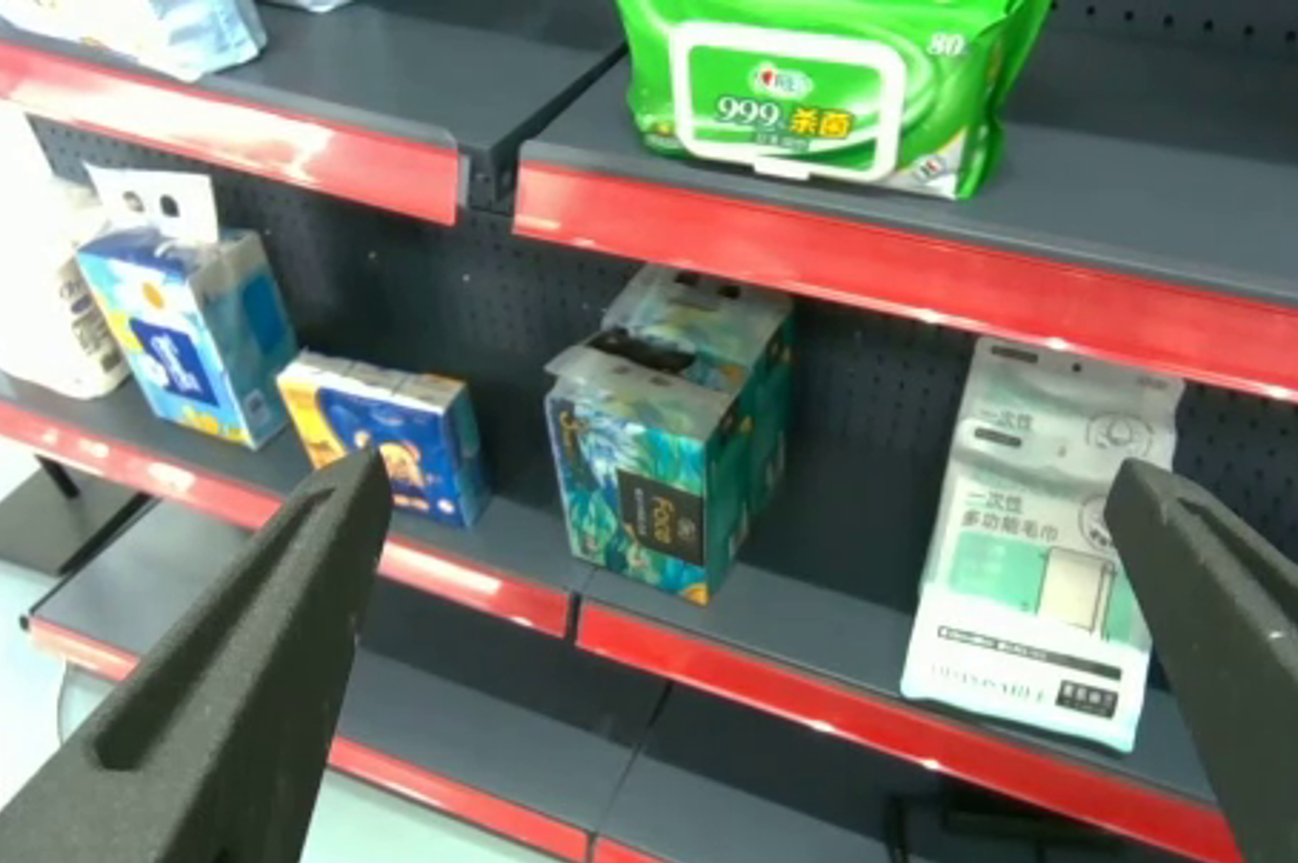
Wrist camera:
Picture-wise, does getting the teal box at x=187, y=295 to the green wipes pack require moving it down or up?
Up.
Is the teal box at x=187, y=295 less than 30 cm in width? Return a boolean.
True
Would a person carrying the teal box at x=187, y=295 over to the green wipes pack have to move it toward the right or the left side of the photo?
Right.
Is the green wipes pack at a smaller or larger distance from the camera than the teal box at x=187, y=295? Say closer or farther.
Closer.
